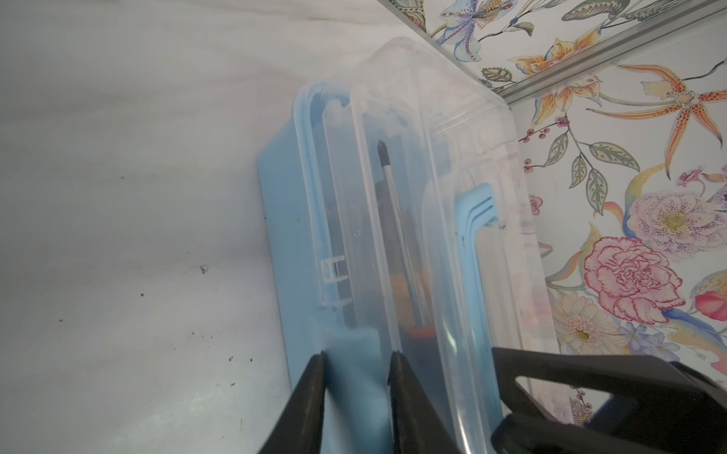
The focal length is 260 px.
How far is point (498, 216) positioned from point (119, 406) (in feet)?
0.677

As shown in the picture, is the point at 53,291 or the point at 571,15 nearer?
the point at 53,291

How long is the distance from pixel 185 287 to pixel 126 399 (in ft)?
0.168

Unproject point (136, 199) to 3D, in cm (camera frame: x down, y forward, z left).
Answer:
(-1.3, 13.5, 11.9)

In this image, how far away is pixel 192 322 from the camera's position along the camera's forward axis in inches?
5.77

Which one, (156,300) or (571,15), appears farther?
(571,15)

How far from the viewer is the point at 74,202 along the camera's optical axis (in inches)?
4.70

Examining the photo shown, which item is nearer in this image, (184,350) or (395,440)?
(395,440)

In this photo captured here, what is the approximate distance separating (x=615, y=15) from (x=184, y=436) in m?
0.762

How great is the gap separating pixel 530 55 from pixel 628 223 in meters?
0.367

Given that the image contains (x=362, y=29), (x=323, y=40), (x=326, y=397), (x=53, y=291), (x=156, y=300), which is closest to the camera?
(x=326, y=397)

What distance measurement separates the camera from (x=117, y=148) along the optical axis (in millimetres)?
132

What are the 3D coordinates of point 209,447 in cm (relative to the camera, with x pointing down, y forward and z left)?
(11.3, 14.5, 8.4)

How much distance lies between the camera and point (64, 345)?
11.3 cm

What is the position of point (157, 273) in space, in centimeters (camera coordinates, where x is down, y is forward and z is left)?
(2.3, 13.8, 10.9)

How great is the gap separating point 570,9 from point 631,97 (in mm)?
226

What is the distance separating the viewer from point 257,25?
19.6cm

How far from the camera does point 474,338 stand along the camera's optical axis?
108 millimetres

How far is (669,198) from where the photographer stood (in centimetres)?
48.8

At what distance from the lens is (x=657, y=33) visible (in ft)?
1.541

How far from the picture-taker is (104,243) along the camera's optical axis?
0.125 m

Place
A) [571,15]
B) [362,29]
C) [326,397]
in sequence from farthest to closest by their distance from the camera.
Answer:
[571,15], [362,29], [326,397]

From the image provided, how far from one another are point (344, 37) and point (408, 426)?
0.304 meters
